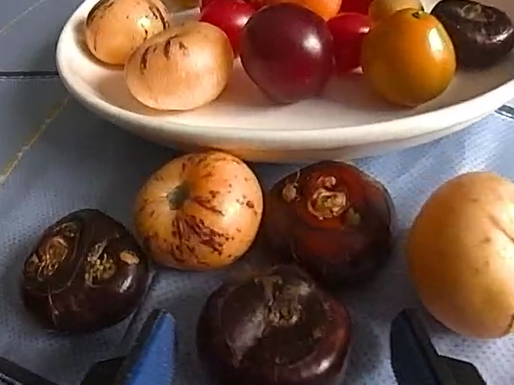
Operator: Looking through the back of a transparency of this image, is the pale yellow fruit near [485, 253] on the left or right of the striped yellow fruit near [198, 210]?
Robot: Left
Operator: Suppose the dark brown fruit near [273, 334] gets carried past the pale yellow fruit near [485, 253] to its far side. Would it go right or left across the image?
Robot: Right
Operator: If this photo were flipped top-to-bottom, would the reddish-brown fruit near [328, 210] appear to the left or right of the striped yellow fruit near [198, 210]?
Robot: Right
